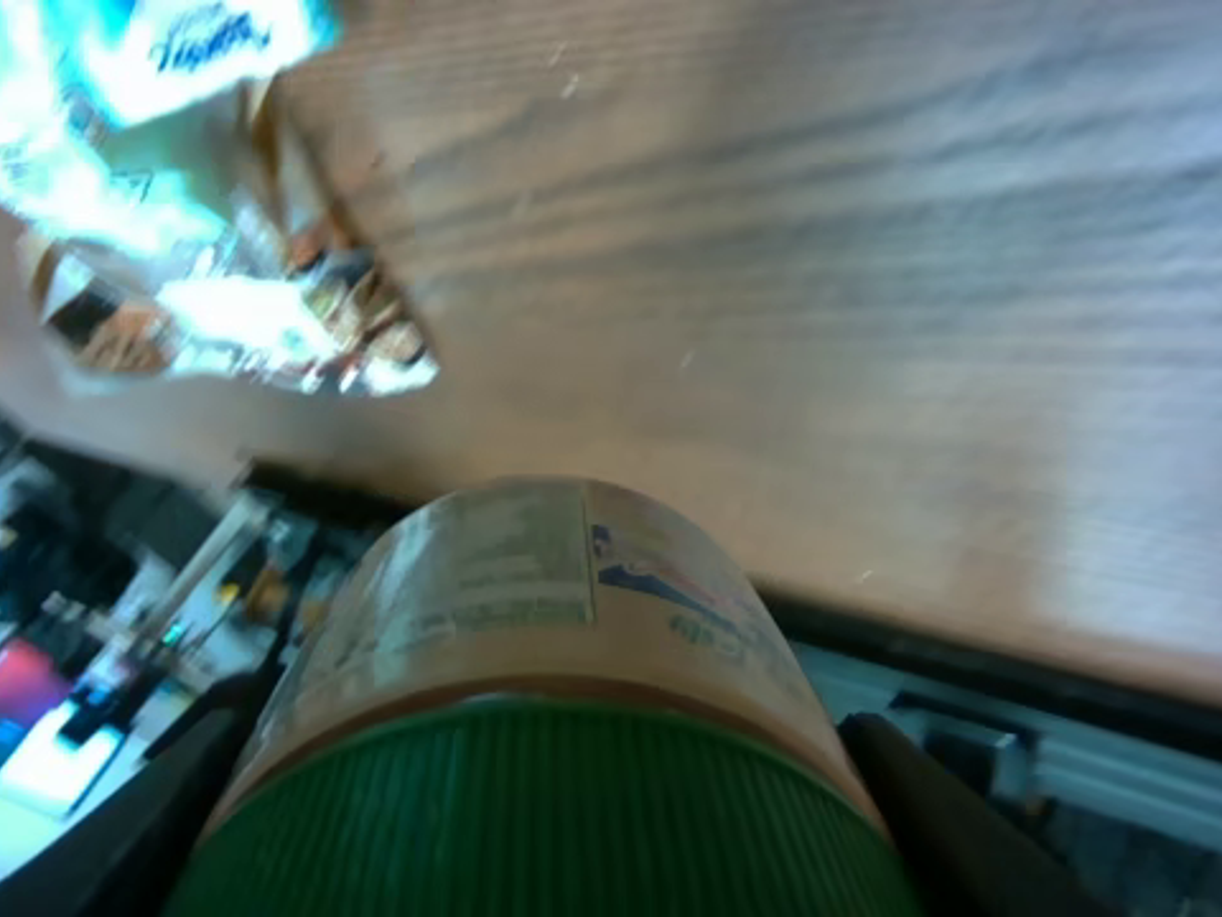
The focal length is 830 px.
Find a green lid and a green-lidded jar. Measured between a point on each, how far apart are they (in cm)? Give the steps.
Green lid: pixel (518, 806), depth ≈ 5.7 cm
Green-lidded jar: pixel (546, 742), depth ≈ 6.1 cm
Gap in the image plane ≈ 0.3 cm
Depth gap = 6.1 − 5.7 = 0.4 cm
Total distance = √(gap in the image plane² + depth gap²) = √(0.3² + 0.4²) = 0.5 cm
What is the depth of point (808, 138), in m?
0.159
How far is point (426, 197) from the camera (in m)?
0.226
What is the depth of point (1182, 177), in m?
0.133
